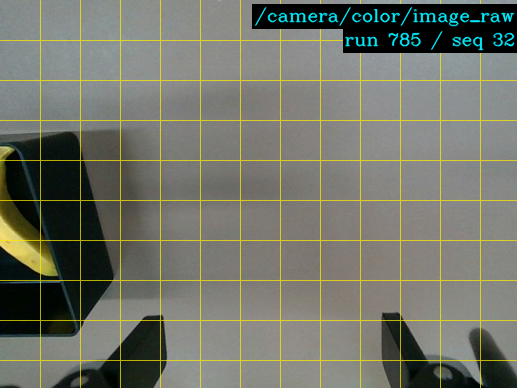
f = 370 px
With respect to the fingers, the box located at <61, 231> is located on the left.
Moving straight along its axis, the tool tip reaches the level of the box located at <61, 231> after 262 mm.
